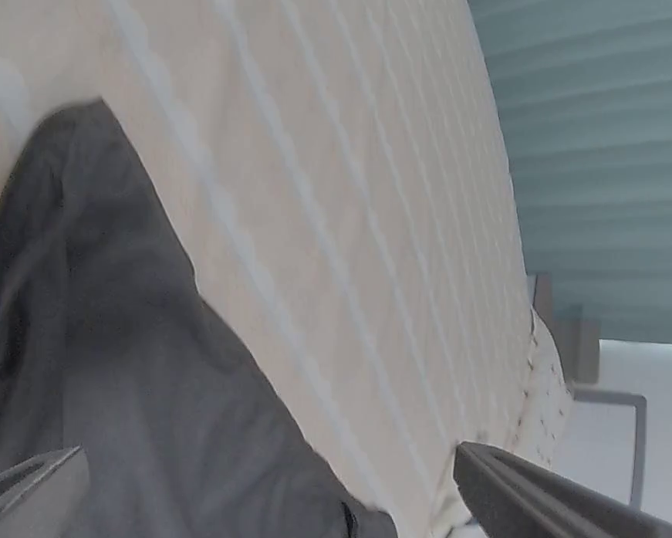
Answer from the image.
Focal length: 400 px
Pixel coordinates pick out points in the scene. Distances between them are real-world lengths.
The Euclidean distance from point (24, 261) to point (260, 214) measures 15.3 cm.
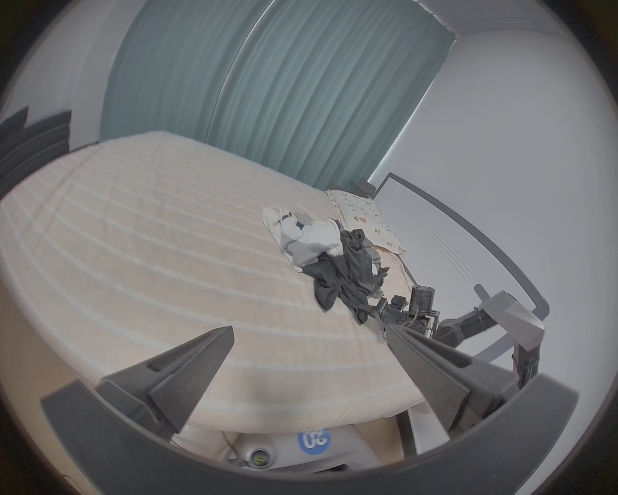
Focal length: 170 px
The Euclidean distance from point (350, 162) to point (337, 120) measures 46.1 cm.
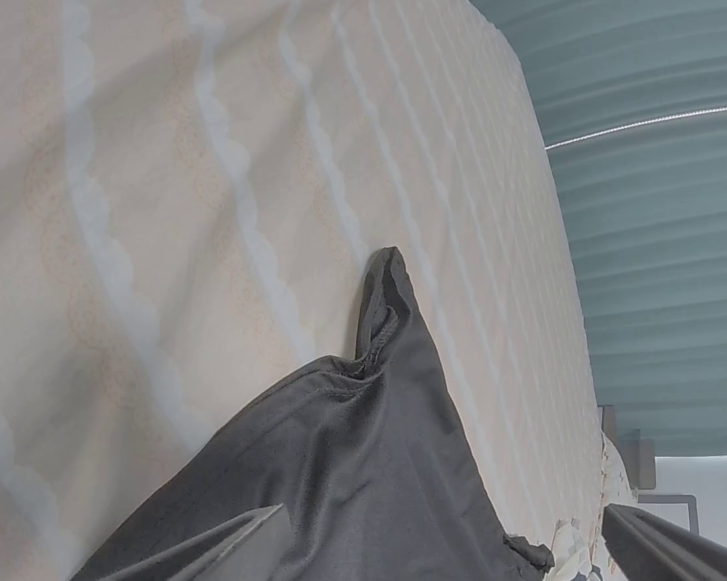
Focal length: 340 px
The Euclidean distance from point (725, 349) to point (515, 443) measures 148.5 cm.
